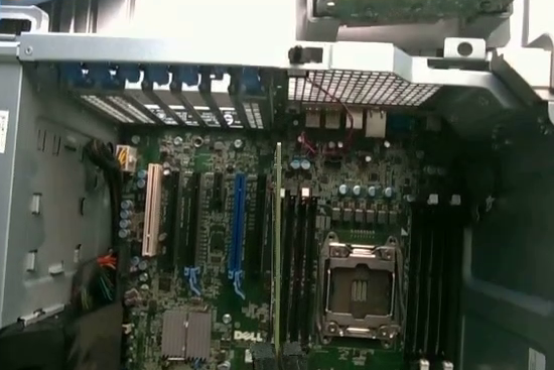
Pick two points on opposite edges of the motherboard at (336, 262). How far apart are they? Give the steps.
True span ≈ 30.3 cm
Edge pixels: (130, 262), (456, 262)
Span in pixels = 456 − 130 = 326 px
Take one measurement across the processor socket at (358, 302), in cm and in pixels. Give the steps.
True span ≈ 8.3 cm
Edge pixels: (358, 245), (358, 337)
Span in pixels = 337 − 245 = 92 px
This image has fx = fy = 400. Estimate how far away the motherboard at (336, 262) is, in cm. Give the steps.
Depth = focal length × true span ÷ span in pixels = 400 × 30.3 ÷ 326 = 37.2 cm
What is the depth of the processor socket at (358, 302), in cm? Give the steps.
Depth = focal length × true span ÷ span in pixels = 400 × 8.3 ÷ 92 = 36.1 cm
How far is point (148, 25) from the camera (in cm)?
40.8
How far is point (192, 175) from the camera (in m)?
0.375
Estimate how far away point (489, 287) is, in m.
0.316
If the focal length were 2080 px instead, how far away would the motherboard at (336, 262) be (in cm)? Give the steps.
Depth = focal length × true span ÷ span in pixels = 2080 × 30.3 ÷ 326 = 193.3 cm
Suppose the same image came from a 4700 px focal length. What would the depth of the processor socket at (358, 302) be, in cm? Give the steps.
Depth = focal length × true span ÷ span in pixels = 4700 × 8.3 ÷ 92 = 424.0 cm
